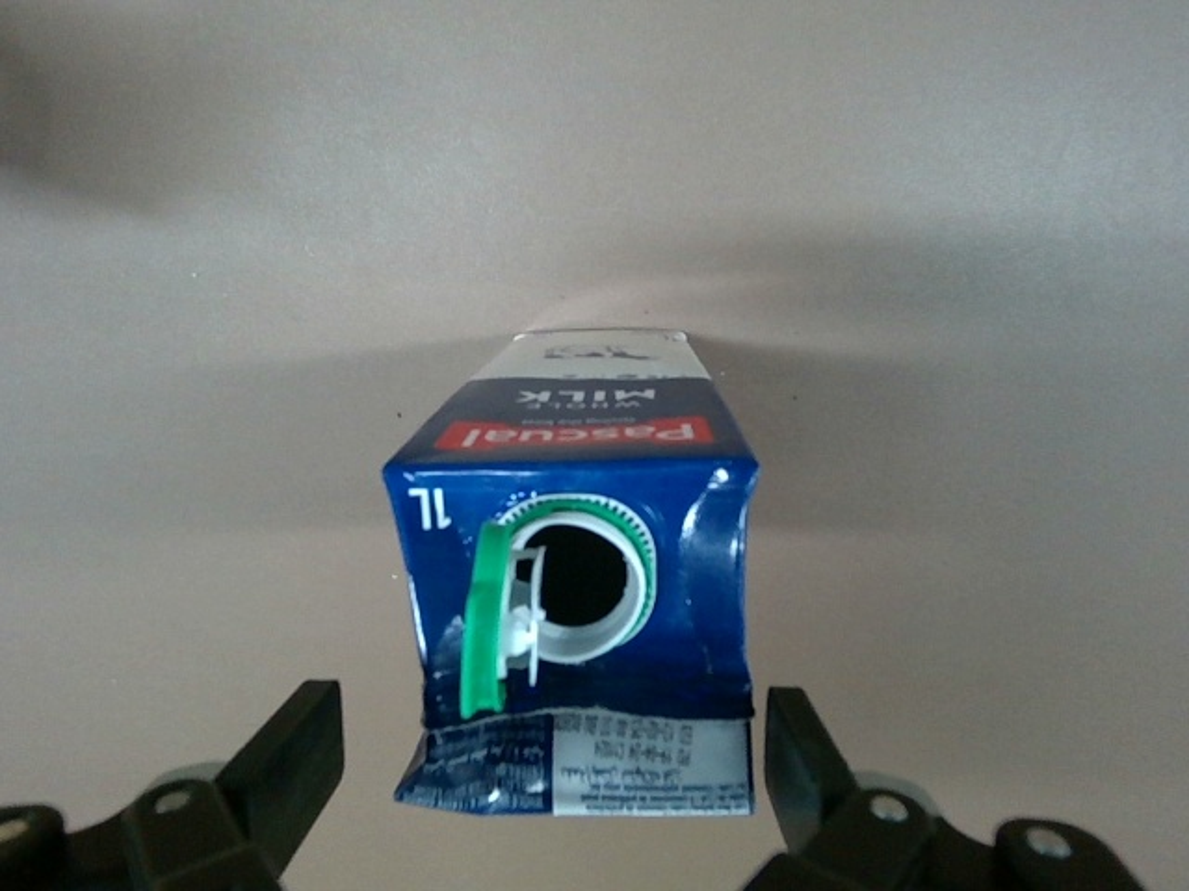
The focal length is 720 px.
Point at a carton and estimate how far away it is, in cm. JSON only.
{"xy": [574, 483], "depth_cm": 13.4}
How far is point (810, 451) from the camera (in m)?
0.33
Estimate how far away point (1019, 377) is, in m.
0.32
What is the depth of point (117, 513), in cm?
34.6
